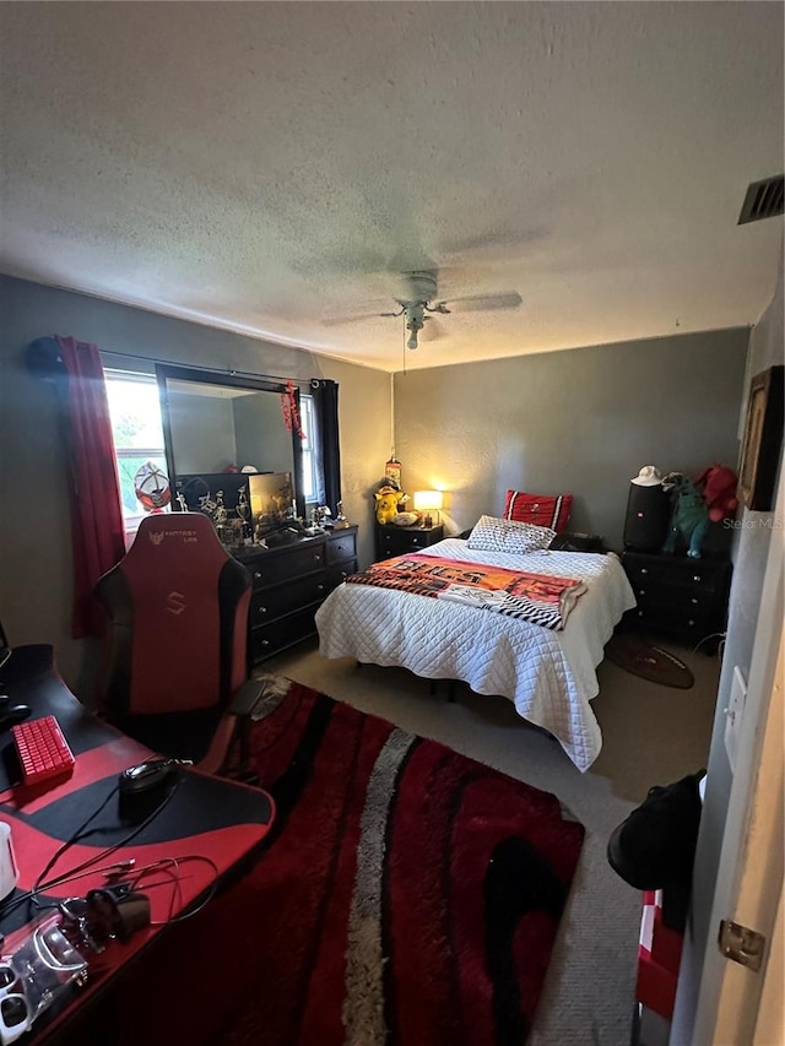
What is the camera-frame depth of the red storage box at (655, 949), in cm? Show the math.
Edges: (659, 894), (649, 1010)
Physical span parallel to the image plane ~ 25.3 cm
Span in pixels = sqrt((659 - 649)**2 + (1010 - 894)**2) = 116 px
Focal length ~ 420 px
Distance = focal length * physical span / span in pixels = 420 * 25.3 / 116 = 91.6 cm
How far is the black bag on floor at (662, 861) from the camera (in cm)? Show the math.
Edges: (701, 769), (681, 933)
Physical span parallel to the image plane ~ 36.1 cm
Span in pixels = sqrt((701 - 681)**2 + (933 - 769)**2) = 165 px
Distance = focal length * physical span / span in pixels = 420 * 36.1 / 165 = 91.9 cm
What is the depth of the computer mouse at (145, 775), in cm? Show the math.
Edges: (118, 789), (179, 763)
Physical span parallel to the image plane ~ 15.9 cm
Span in pixels = sqrt((179 - 118)**2 + (789 - 763)**2) = 66 px
Distance = focal length * physical span / span in pixels = 420 * 15.9 / 66 = 101.2 cm
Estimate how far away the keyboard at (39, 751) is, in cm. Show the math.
Edges: (36, 719), (51, 782)
Physical span parallel to the image plane ~ 17.3 cm
Span in pixels = sqrt((51 - 36)**2 + (782 - 719)**2) = 65 px
Distance = focal length * physical span / span in pixels = 420 * 17.3 / 65 = 111.8 cm
